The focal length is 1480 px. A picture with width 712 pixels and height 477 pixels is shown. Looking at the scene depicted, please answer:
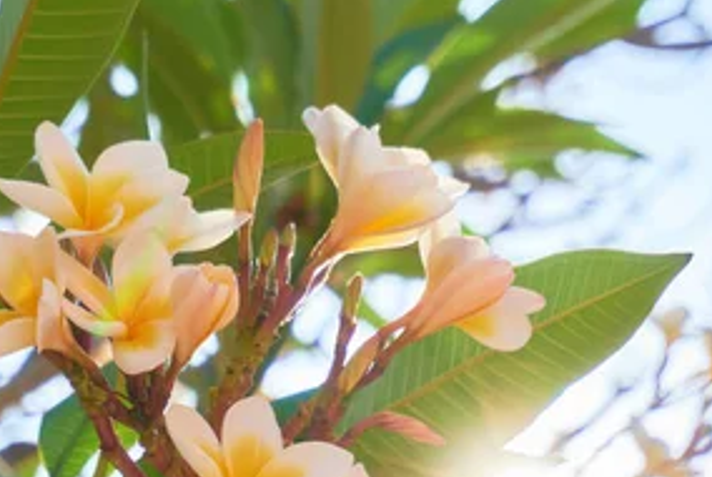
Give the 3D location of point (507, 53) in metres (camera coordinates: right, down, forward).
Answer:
(0.16, -0.20, 1.65)

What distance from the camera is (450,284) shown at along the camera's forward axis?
2.18 ft

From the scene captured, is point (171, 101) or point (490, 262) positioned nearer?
point (490, 262)

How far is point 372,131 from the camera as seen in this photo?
2.30ft

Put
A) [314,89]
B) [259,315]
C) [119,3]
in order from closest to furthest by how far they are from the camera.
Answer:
[259,315], [119,3], [314,89]

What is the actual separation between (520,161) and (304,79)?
0.44 m

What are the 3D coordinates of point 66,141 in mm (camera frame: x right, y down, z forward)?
(-126, -42, 639)

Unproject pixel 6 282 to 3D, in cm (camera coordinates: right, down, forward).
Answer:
(-14, 2, 59)

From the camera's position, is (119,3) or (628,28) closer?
(119,3)

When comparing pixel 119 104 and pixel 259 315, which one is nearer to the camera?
pixel 259 315

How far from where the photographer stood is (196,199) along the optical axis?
90 centimetres

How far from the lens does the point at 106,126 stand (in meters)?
1.63

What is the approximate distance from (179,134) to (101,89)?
0.32 feet

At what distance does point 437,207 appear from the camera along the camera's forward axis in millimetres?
669

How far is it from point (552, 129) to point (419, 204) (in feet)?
3.52

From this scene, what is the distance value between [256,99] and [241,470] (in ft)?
3.54

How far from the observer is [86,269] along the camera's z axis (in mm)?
592

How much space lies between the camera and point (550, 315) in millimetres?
825

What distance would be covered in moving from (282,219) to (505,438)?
757 mm

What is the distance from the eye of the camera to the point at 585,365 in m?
0.83

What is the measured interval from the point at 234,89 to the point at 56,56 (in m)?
0.88

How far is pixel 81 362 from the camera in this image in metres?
0.59

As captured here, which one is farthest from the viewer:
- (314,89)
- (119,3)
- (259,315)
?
(314,89)
